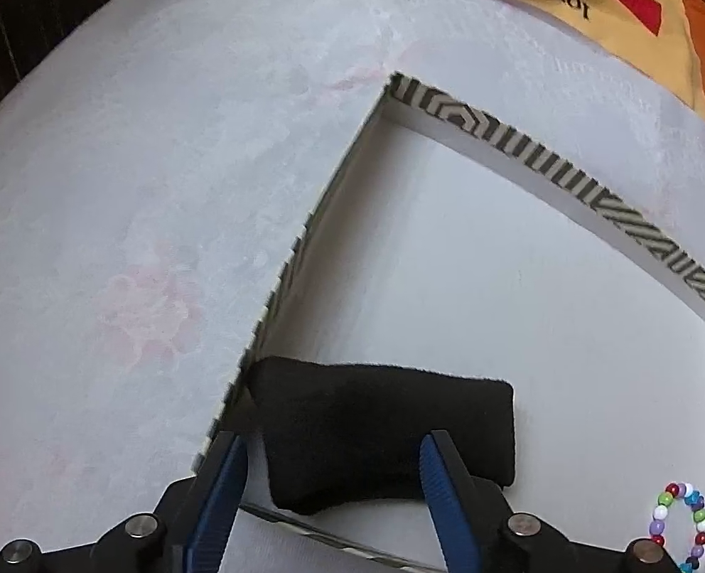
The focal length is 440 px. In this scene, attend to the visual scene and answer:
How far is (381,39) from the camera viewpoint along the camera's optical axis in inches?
9.98

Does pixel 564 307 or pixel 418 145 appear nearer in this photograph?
pixel 564 307

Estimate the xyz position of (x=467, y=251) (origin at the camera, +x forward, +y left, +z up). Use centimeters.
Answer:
(22.1, -6.0, 1.9)

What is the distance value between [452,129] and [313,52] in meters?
0.10

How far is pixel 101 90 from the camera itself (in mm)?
209

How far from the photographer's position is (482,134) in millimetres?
237

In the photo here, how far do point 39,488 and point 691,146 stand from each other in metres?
0.48

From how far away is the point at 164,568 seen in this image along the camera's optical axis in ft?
0.20

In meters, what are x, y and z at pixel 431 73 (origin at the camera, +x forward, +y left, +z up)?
(0.253, -0.051, 0.137)

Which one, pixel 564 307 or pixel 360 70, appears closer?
pixel 564 307

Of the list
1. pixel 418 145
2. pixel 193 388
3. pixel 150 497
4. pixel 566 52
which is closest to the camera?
pixel 150 497

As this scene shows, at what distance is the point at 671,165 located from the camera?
272mm

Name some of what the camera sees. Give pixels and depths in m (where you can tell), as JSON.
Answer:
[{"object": "multicoloured bead bracelet", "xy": [682, 520]}, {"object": "black cushion", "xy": [391, 429], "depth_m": 0.138}]

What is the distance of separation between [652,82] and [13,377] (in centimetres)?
46.9

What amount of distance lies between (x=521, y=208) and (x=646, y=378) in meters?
0.13

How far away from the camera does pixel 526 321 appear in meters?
0.21

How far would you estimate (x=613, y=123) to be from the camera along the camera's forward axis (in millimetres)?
268

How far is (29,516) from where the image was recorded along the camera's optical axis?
0.381 ft
